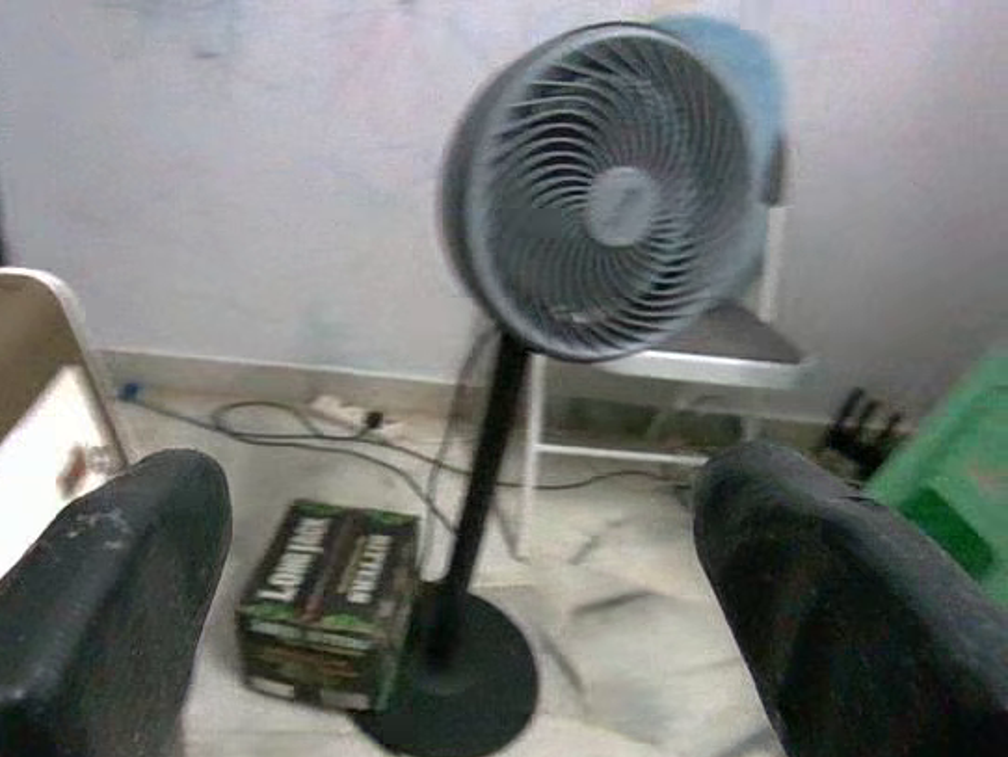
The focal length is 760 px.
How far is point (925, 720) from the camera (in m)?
0.060
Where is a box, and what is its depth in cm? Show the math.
Location: (324, 609)
Edges: (307, 700), (344, 508)
Size in pixels = sqrt((344 - 307)**2 + (700 - 508)**2) = 196 px
Actual size ~ 25.1 cm
Distance from the camera = focal length * actual size / size in pixels = 760 * 25.1 / 196 = 97.3 cm
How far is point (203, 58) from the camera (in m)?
1.162
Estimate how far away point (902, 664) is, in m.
0.062
